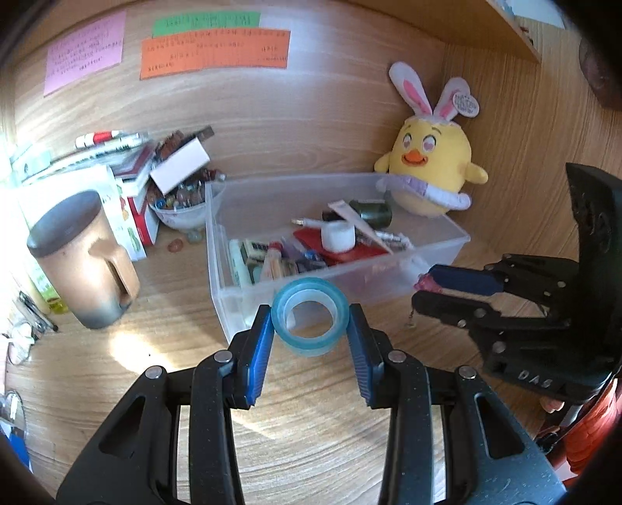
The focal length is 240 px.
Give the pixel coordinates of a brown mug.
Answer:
(86, 264)

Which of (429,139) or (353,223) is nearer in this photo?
(353,223)

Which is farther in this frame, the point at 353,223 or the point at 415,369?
the point at 353,223

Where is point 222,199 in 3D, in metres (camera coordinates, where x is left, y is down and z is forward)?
(0.102, -0.059, 0.256)

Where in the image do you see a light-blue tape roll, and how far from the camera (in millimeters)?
(311, 346), 103 millimeters

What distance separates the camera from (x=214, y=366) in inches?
2.83

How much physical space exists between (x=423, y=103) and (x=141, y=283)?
497 millimetres

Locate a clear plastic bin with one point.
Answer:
[218,249]

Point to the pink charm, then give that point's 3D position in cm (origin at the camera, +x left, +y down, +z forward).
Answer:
(428, 282), at (-8.7, 2.3, 16.3)

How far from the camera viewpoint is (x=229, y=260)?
0.241 meters

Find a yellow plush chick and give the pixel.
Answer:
(432,171)

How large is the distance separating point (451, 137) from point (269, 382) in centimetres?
39.9

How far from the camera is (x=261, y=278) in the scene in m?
0.203

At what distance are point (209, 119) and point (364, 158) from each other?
0.281 metres

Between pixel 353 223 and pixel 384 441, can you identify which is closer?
pixel 384 441

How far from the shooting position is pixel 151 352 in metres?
0.163

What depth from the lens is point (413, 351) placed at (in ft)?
0.642

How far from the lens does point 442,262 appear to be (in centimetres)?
23.2

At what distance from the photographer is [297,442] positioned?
130 mm

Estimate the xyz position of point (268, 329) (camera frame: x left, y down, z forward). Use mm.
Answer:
(20, 36, 105)

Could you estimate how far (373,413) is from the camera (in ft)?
0.494

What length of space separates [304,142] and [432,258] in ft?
0.880
